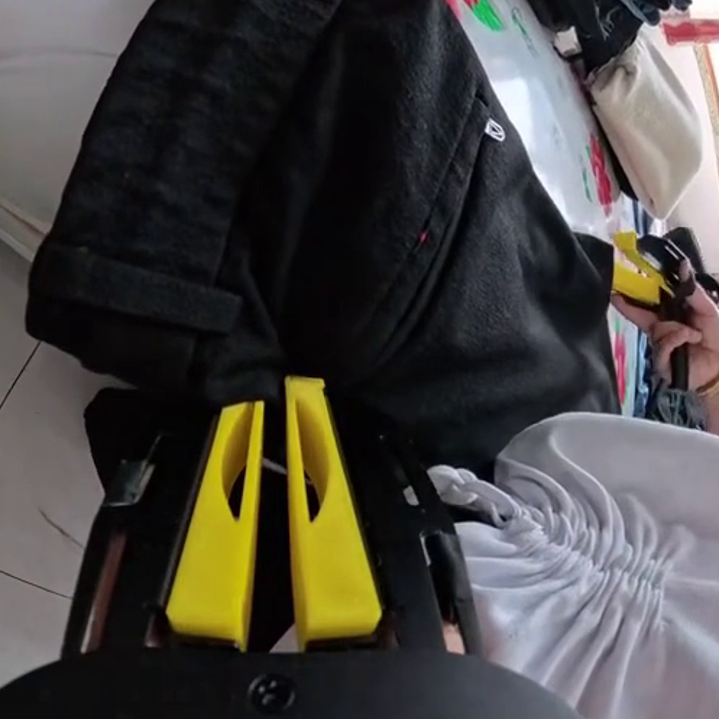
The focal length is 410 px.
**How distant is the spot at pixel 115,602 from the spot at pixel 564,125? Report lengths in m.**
about 0.616 metres

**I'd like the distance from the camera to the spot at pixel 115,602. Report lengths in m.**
about 0.053 metres

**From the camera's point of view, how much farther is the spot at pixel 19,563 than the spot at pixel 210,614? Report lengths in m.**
about 0.555 metres

